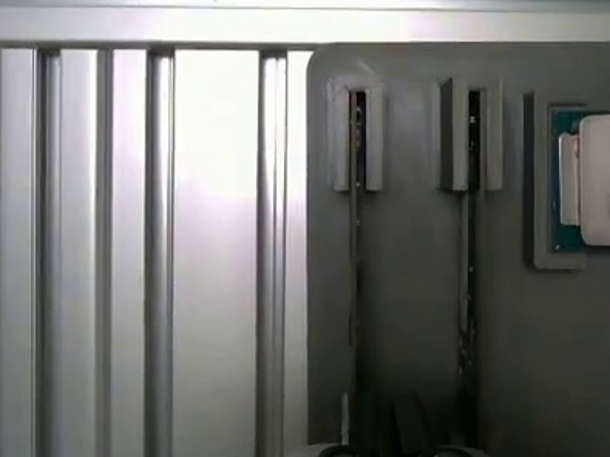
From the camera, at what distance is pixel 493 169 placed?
17.5 centimetres

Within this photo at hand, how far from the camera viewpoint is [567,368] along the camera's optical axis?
0.660ft

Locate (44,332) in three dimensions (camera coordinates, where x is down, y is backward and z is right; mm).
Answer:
(36, -220, -91)

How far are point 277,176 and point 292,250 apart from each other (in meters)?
0.026

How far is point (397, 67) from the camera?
7.76 inches

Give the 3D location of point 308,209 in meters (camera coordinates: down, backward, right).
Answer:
(-0.007, -0.203, 0.001)

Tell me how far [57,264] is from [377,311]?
0.112m

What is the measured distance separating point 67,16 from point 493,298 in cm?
17.3

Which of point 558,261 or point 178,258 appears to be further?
point 178,258

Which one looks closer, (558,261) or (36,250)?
(558,261)

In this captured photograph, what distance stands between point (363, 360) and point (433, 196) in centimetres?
5.9

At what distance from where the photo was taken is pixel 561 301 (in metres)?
0.199

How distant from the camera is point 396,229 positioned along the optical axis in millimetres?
201

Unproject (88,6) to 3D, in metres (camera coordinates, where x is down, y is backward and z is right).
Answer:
(-0.077, -0.209, -0.075)

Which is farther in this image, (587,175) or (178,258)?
(178,258)

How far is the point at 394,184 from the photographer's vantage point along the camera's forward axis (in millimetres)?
200

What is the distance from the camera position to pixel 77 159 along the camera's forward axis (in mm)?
212

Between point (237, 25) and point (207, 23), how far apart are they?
1.0 cm

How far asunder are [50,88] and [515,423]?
0.196m

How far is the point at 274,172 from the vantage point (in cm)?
21.0

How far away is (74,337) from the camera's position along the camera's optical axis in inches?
8.57
